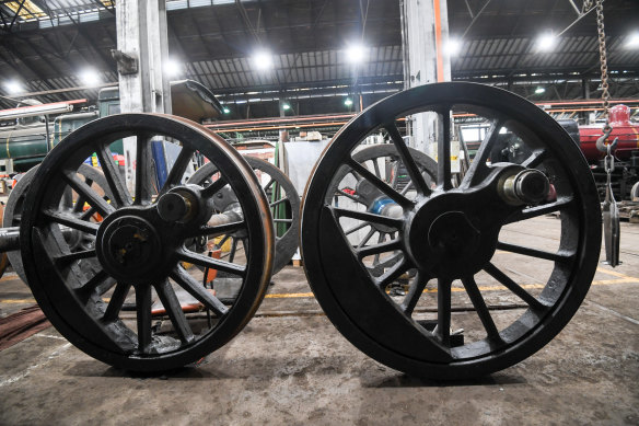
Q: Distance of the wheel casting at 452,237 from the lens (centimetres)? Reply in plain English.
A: Maybe 169 centimeters.
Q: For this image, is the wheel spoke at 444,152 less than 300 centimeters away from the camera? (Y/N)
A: Y
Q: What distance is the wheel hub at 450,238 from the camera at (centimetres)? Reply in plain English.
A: Roughly 169 centimeters from the viewpoint.
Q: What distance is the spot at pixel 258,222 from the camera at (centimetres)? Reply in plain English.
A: The spot at pixel 258,222 sits about 174 centimeters away.
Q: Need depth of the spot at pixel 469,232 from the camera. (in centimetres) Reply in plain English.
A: Its depth is about 169 centimeters.
